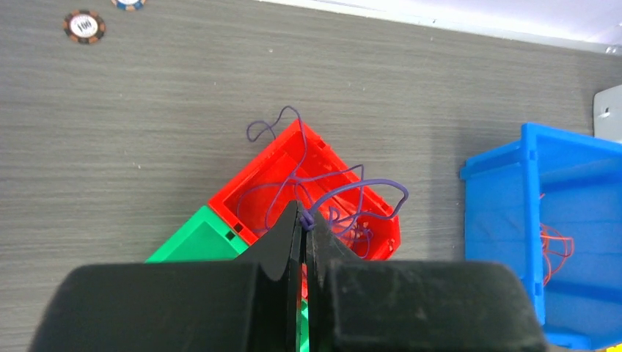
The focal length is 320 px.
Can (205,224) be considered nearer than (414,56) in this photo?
Yes

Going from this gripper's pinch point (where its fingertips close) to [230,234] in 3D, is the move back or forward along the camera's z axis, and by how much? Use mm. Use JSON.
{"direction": "forward", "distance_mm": 125}

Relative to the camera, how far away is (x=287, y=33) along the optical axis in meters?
0.413

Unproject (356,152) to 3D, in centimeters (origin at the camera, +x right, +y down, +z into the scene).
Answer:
(5.7, -3.1, 40.4)

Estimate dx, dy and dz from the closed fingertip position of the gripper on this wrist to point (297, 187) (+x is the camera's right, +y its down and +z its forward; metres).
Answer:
(-0.013, -0.006, 0.222)

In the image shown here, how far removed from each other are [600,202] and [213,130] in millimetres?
472

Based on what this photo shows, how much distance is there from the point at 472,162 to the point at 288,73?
0.268m

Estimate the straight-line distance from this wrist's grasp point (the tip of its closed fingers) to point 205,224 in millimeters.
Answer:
157

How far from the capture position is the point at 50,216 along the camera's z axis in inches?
12.26

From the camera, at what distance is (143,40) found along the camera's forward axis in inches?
14.39

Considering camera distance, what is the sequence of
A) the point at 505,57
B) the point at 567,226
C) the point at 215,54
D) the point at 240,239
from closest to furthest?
1. the point at 240,239
2. the point at 215,54
3. the point at 567,226
4. the point at 505,57

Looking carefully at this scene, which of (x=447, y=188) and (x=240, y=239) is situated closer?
(x=240, y=239)

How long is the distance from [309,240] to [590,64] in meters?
0.682

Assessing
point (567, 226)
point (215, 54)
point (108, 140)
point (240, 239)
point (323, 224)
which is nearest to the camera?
point (323, 224)

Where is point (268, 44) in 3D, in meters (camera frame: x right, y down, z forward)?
(-0.054, -0.169, 0.403)

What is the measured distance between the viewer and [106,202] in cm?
32.6

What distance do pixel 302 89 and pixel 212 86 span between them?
0.361 ft

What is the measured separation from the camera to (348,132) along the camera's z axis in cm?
40.7

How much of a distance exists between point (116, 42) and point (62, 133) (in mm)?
119

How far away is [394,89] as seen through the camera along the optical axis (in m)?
0.436

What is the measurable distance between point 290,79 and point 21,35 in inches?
11.46

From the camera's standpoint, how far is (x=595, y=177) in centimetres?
38.9

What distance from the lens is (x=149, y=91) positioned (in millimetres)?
357

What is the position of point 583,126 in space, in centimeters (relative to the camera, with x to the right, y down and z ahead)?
(44.2, -8.2, 50.9)

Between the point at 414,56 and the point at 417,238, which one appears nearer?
the point at 417,238

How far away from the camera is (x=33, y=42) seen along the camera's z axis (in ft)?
1.105

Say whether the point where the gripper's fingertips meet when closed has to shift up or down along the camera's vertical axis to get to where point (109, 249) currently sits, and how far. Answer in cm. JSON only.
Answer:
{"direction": "down", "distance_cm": 5.6}
